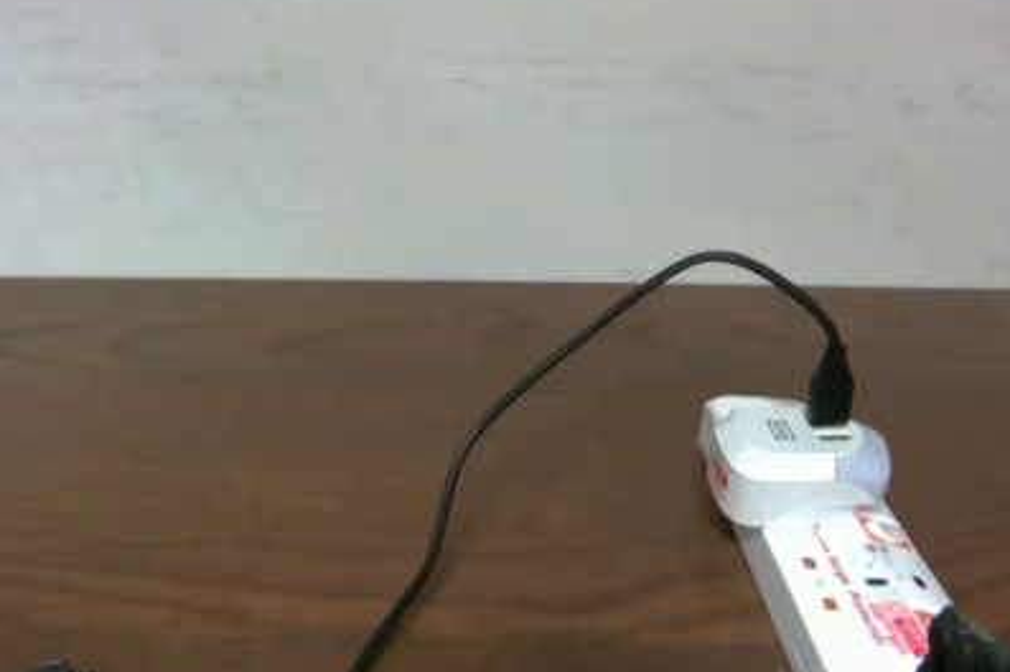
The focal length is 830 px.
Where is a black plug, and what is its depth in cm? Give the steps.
Pixel: (833, 378)
Opposite edges: (827, 425), (837, 344)
Size in pixels = √((837 − 827)² + (425 − 344)²) = 82 px
True size ≈ 3.4 cm
Distance = focal length × true size ÷ size in pixels = 830 × 3.4 ÷ 82 = 34.4 cm
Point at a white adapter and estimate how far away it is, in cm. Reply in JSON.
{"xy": [856, 599], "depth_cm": 30.7}
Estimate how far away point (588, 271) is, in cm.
61.9
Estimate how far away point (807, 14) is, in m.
0.525
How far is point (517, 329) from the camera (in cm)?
55.7
